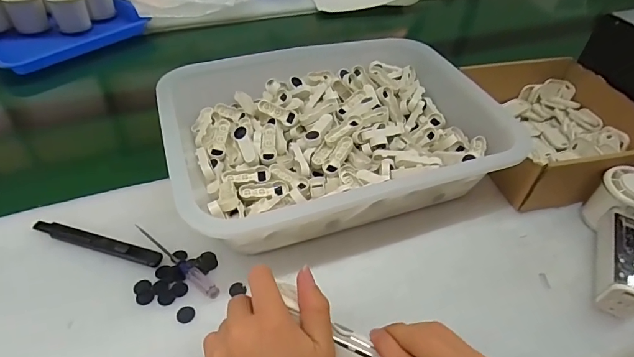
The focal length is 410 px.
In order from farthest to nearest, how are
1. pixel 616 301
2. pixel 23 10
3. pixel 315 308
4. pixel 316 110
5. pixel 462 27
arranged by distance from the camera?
1. pixel 462 27
2. pixel 23 10
3. pixel 316 110
4. pixel 616 301
5. pixel 315 308

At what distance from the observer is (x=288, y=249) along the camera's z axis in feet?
1.33

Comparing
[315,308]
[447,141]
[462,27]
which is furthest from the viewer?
[462,27]

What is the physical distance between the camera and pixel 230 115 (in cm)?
49.0

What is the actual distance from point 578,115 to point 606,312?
27.4 centimetres

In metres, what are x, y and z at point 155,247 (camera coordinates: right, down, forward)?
(-0.154, 0.066, 0.387)

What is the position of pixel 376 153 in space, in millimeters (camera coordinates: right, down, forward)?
(65, -28, 445)

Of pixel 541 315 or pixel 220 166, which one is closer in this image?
pixel 541 315

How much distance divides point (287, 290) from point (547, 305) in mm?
251

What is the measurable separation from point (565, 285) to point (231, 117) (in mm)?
396

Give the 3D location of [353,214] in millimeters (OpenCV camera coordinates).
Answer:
(36, 34, 391)

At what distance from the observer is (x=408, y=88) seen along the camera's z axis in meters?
0.52

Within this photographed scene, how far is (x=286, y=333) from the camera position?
0.26 metres

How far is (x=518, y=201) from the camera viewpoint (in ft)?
1.47

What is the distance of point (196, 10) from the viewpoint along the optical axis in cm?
74.3

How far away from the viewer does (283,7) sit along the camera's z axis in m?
0.80

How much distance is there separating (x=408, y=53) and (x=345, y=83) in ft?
0.36

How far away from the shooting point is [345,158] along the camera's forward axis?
44.8cm

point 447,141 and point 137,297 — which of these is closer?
point 137,297

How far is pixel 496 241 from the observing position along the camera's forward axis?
43.3 centimetres

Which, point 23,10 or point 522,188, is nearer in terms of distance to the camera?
point 522,188

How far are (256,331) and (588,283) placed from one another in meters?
0.32

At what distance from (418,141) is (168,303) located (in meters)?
0.32
